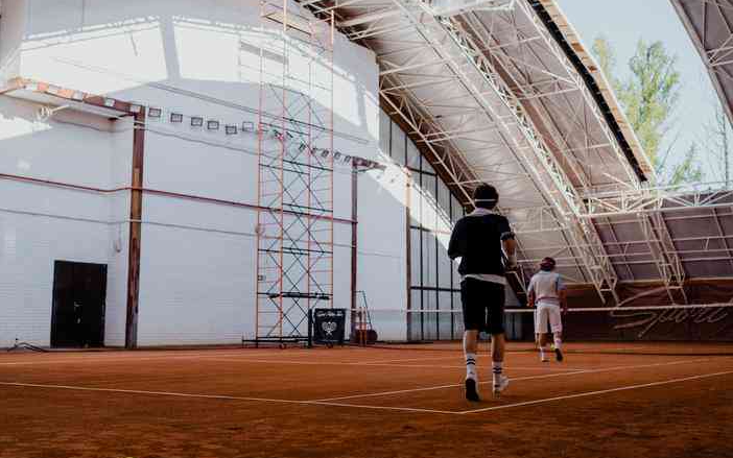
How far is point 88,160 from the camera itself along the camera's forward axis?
758 inches

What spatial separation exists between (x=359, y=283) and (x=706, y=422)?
826 inches

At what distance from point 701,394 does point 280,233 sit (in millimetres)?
17259

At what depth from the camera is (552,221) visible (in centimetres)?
2883

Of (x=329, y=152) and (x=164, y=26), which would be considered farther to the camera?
(x=329, y=152)

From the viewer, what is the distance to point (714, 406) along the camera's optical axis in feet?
17.0

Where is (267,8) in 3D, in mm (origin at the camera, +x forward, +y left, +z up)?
(23170, 2891, 6456)

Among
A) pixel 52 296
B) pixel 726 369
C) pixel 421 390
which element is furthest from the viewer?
pixel 52 296

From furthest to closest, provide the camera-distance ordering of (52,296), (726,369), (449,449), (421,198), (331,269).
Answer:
(421,198), (331,269), (52,296), (726,369), (449,449)

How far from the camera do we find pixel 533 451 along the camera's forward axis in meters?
3.40

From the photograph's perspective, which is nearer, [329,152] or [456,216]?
[329,152]

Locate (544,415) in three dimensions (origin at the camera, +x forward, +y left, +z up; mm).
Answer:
(4658, -1041, -1092)

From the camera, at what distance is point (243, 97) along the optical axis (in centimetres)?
2221

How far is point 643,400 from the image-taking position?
5.58 meters

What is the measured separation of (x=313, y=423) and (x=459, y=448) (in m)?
1.08

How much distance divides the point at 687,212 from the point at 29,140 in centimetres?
2023

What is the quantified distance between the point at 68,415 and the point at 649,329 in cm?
2731

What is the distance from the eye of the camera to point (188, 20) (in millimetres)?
21059

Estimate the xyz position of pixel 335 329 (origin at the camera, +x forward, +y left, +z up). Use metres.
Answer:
(21.53, 0.83, -2.71)

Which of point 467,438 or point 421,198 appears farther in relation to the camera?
point 421,198

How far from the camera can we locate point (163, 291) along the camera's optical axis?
19635mm

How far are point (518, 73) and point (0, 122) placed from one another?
14739 millimetres

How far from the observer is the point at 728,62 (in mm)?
20702
